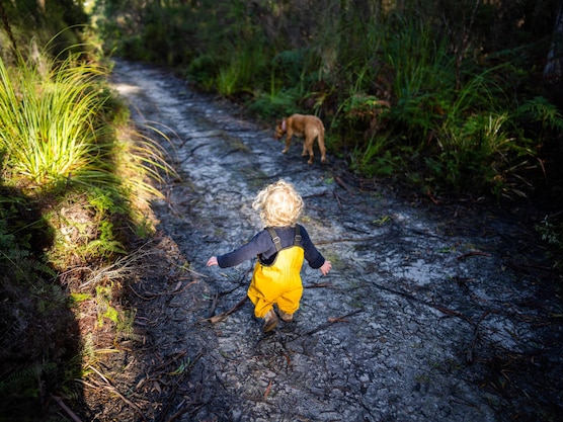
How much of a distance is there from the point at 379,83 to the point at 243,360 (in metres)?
4.42

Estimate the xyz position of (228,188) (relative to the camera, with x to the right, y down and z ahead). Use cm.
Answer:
(-67, -28, 410)

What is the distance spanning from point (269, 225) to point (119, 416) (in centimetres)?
132

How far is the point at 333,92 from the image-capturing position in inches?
222

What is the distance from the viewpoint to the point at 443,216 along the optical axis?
12.0 feet

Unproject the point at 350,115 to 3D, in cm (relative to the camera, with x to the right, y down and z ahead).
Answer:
(100, -138, 482)

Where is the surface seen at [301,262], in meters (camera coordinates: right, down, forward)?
(0.13, 0.34, 2.17)

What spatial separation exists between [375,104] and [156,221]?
10.8 ft

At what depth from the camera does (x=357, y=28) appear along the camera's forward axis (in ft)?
17.9

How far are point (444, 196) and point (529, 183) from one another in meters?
0.89

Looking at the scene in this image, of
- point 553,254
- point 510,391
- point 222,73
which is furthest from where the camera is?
point 222,73

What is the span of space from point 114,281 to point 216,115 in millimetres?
5101

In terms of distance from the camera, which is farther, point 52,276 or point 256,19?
point 256,19

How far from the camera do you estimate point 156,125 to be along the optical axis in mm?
5985

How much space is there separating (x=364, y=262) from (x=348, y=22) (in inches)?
169

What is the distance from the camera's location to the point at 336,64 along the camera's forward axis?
5463mm

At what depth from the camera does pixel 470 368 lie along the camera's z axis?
2.06 metres

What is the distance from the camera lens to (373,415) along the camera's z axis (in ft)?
5.88

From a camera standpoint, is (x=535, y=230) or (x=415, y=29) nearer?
(x=535, y=230)

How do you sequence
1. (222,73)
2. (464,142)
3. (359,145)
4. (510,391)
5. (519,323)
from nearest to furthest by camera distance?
(510,391)
(519,323)
(464,142)
(359,145)
(222,73)

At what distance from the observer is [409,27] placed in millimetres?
5183

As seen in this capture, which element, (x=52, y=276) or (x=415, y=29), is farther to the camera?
(x=415, y=29)

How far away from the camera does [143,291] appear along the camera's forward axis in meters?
2.51
